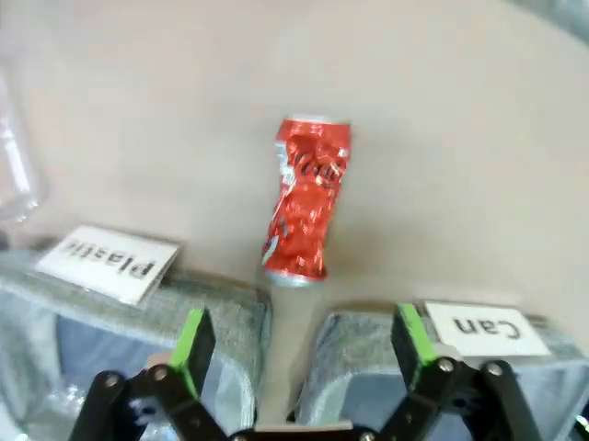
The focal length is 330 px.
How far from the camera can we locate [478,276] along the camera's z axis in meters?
0.276

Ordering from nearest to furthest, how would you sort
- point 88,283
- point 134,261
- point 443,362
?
point 443,362 < point 88,283 < point 134,261

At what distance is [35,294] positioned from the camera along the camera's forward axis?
192mm

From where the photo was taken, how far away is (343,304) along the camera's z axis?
28.7cm

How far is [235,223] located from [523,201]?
268 mm

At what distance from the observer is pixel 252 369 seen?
204 millimetres

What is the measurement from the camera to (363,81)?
0.256m

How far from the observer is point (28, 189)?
285 millimetres

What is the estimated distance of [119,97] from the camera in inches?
10.53

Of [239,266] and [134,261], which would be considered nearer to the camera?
[134,261]

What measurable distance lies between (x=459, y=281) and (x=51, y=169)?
1.387ft

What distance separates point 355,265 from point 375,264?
0.70 inches

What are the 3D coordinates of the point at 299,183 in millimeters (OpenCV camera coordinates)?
(4, -31, 241)

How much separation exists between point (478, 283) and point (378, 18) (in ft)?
0.846

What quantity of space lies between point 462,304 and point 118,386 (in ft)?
0.958

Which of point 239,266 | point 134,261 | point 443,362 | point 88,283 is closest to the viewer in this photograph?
point 443,362

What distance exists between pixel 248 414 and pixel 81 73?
34.4 cm

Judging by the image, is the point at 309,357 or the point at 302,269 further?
the point at 309,357

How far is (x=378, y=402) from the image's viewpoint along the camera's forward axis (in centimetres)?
28.7

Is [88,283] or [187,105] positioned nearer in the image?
[88,283]

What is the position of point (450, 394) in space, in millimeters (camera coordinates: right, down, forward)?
(47, 51, 84)

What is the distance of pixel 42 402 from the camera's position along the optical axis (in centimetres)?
29.1

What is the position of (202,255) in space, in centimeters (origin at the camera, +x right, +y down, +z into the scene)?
(-8.2, 2.6, 28.6)
